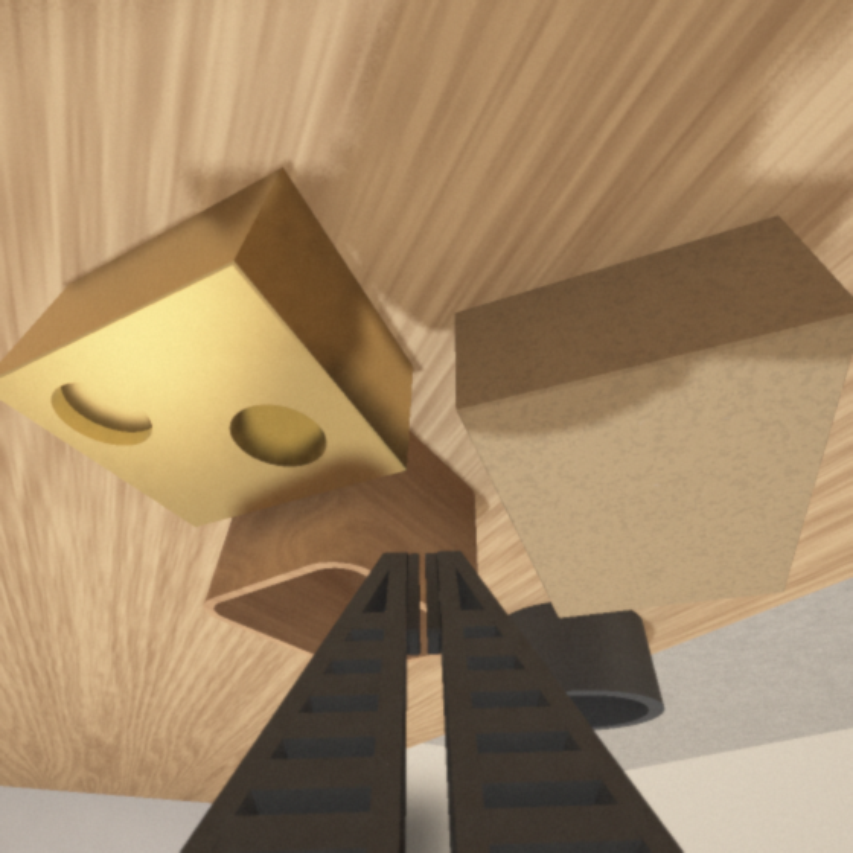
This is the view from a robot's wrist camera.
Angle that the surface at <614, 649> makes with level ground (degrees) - 90 degrees
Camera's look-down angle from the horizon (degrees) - 42 degrees
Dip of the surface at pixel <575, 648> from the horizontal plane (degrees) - 90 degrees
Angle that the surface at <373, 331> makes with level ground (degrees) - 90 degrees
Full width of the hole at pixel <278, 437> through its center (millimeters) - 24mm
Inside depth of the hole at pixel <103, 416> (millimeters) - 5mm
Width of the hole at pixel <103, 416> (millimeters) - 23mm
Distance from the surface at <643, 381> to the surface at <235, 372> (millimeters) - 90mm
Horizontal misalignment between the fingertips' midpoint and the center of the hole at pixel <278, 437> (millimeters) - 38mm
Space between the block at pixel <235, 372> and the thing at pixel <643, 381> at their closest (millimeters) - 19mm
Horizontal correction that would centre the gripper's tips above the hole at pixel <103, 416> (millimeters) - 79mm
